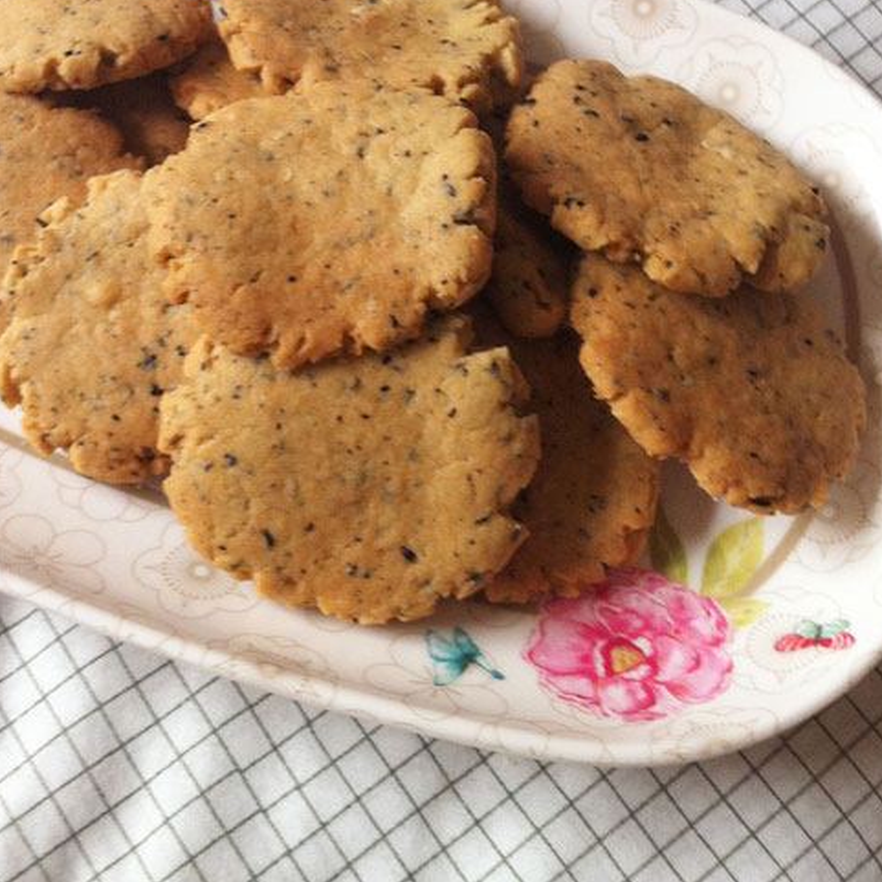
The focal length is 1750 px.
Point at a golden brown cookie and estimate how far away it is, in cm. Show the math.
Position in the image: (354, 474)
Opposite edges: (167, 477), (530, 470)
Apparent size = √((530 − 167)² + (477 − 470)²) = 363 px
Physical size ≈ 6.6 cm
Distance from the camera = focal length × physical size ÷ apparent size = 1750 × 6.6 ÷ 363 = 31.8 cm
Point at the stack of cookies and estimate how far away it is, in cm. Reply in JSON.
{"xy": [365, 279], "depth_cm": 32.1}
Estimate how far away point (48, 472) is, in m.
0.344
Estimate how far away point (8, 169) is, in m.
0.362
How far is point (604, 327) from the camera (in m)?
0.326
